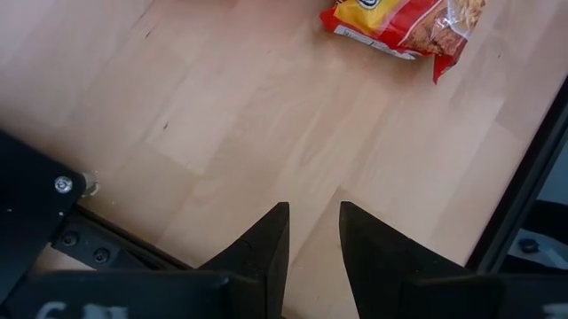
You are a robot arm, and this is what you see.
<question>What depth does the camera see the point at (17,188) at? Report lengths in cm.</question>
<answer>Roughly 16.1 centimeters.</answer>
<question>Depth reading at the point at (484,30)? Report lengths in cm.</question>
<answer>Roughly 25.3 centimeters.</answer>
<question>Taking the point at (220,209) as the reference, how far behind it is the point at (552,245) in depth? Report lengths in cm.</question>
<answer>Roughly 5.8 centimeters.</answer>
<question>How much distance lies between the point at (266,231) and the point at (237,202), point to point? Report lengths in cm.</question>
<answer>Roughly 13.7 centimeters.</answer>
